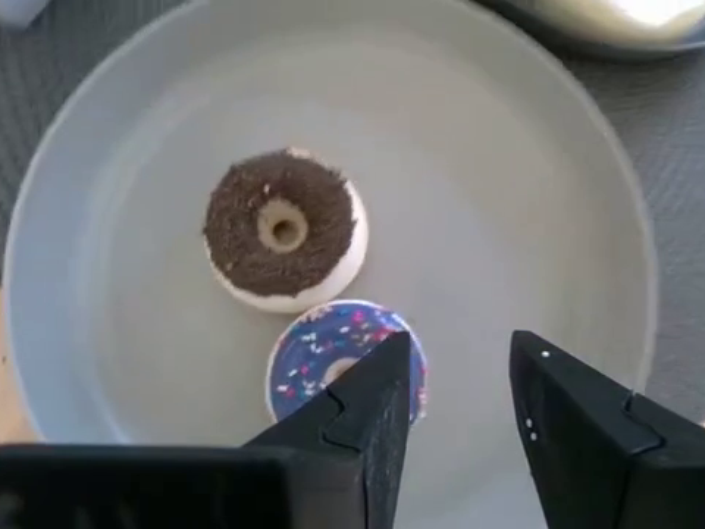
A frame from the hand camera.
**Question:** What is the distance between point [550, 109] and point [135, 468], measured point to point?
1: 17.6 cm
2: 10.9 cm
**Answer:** 1

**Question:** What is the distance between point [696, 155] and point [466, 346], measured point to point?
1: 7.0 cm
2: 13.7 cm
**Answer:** 2

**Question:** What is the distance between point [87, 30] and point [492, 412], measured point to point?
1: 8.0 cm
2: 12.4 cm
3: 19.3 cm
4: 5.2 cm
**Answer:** 3

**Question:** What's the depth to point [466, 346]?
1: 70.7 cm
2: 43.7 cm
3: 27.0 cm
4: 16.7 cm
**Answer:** 4

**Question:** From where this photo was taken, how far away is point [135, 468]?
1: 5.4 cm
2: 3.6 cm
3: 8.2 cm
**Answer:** 2

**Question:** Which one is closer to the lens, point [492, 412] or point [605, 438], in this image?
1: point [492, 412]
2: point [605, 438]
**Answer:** 2

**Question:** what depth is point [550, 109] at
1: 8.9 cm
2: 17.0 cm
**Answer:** 2

